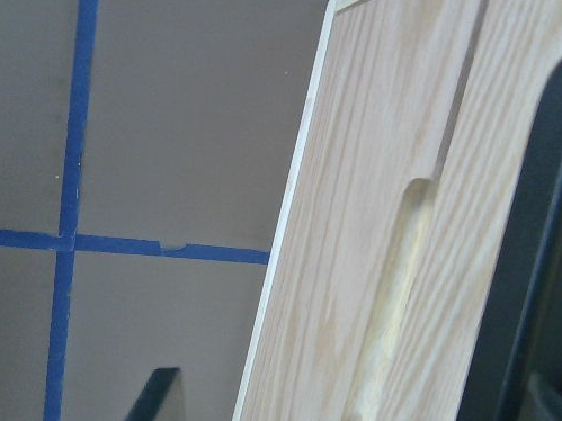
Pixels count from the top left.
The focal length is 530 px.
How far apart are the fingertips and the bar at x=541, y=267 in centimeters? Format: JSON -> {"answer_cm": 6.9}
